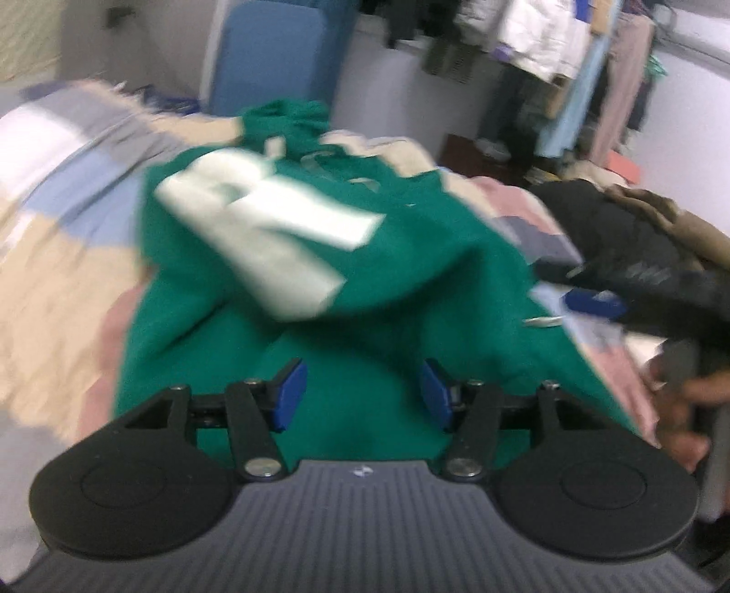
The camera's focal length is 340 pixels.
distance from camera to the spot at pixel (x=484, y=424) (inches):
2.9
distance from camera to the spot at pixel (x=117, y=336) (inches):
8.5
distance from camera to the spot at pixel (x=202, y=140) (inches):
21.9
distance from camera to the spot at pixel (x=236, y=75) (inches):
44.1
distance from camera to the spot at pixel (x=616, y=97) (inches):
51.1
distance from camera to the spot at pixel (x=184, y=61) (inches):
40.5
